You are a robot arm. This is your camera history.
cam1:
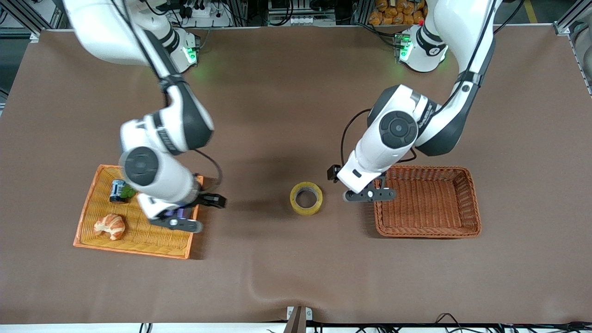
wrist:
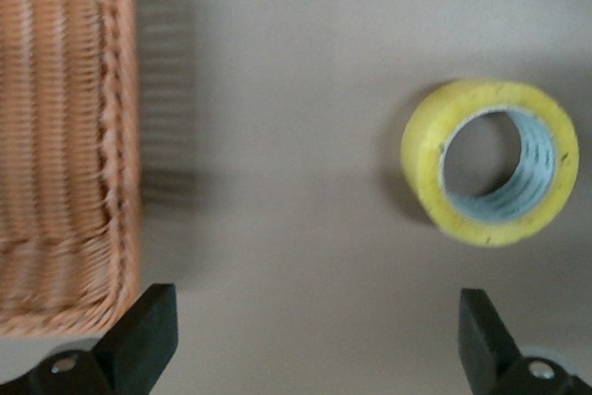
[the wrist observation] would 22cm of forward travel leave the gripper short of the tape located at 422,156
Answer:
No.
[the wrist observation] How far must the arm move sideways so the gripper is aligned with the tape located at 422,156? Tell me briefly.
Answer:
5.7cm to the right, approximately.
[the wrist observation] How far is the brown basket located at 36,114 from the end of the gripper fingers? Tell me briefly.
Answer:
Approximately 26.2cm.
